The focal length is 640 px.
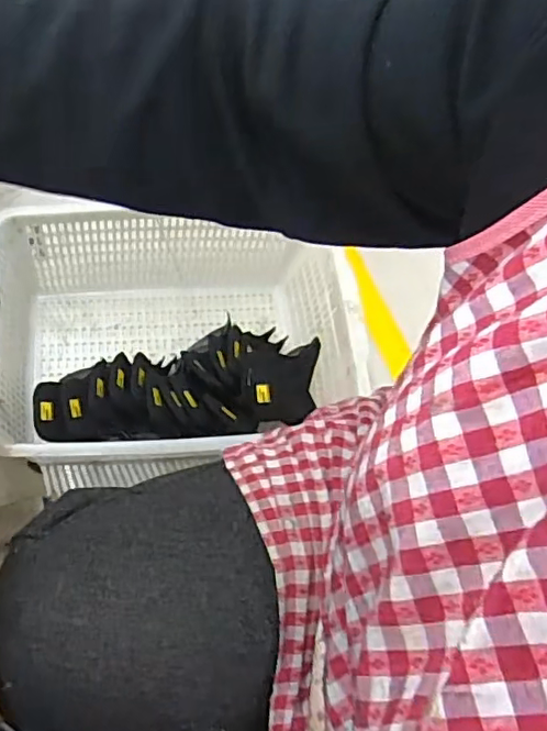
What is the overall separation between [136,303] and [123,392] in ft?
0.826

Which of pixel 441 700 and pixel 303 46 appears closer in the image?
pixel 441 700

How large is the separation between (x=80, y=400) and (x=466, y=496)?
0.848 meters

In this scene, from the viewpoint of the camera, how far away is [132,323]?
1.193m

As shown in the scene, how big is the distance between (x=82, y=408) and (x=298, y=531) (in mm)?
643

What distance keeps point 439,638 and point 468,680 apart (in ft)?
0.152

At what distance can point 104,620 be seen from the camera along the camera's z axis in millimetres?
410

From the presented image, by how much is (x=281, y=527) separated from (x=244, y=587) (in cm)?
4.8

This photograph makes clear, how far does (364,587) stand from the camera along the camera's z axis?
0.996 ft

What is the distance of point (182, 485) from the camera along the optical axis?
489 mm

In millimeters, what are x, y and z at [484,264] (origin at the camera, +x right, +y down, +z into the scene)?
(84, -43, 283)

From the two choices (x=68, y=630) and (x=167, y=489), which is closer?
(x=68, y=630)

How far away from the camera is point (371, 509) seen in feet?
0.959

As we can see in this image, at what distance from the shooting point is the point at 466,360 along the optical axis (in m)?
0.255

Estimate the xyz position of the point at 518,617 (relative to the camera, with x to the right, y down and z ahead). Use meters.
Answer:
(0.070, 0.074, 0.212)

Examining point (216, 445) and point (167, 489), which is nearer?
point (167, 489)

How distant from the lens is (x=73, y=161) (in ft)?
0.973

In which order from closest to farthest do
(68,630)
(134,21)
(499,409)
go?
(499,409), (134,21), (68,630)

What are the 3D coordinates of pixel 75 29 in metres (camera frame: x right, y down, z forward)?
(-0.093, -0.157, 0.277)

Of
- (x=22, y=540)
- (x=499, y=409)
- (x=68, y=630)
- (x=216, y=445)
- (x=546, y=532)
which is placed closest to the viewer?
(x=546, y=532)

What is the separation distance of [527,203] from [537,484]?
0.100 meters

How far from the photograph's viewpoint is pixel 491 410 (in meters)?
0.251

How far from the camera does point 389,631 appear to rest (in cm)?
27.1
